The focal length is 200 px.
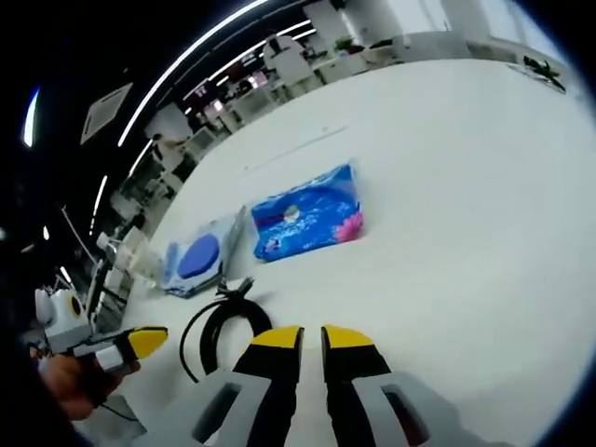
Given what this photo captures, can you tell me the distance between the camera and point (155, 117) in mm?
3075

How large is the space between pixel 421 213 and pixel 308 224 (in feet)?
0.380

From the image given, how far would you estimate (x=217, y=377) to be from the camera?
1.91 inches

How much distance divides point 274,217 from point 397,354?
188 mm

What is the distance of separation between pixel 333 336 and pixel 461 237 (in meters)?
0.131

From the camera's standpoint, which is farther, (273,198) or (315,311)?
(273,198)

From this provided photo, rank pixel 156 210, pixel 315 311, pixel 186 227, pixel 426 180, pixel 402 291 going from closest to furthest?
pixel 402 291, pixel 315 311, pixel 426 180, pixel 186 227, pixel 156 210

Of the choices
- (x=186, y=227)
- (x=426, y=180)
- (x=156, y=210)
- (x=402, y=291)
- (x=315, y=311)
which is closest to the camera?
(x=402, y=291)

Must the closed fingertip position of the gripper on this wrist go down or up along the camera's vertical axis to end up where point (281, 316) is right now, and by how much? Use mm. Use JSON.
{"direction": "down", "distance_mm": 20}

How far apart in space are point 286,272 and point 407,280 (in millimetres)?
116

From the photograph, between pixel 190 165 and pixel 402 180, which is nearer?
pixel 402 180

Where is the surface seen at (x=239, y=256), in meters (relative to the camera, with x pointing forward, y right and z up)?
(0.249, -0.088, -0.030)

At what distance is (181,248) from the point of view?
333mm

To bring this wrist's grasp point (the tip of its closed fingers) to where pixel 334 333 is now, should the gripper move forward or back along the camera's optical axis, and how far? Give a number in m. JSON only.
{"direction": "back", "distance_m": 0.035}

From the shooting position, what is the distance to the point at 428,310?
0.114 meters

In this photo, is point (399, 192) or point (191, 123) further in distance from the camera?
point (191, 123)

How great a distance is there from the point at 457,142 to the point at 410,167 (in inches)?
3.50

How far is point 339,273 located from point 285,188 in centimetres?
17.2

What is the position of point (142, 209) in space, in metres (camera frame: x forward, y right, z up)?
(3.644, -4.098, 0.606)

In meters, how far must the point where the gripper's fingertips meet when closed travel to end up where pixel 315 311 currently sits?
0.032

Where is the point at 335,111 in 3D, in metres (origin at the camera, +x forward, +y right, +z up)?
(0.415, 0.070, 0.298)

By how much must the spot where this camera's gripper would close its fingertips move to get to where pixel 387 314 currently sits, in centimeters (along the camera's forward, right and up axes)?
(0.1, 4.8, -0.4)

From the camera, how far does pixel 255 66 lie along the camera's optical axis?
209.7 centimetres

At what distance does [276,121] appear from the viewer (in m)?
0.606

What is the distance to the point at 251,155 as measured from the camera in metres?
0.483

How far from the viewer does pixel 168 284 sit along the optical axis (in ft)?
0.940

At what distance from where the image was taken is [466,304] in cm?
10.0
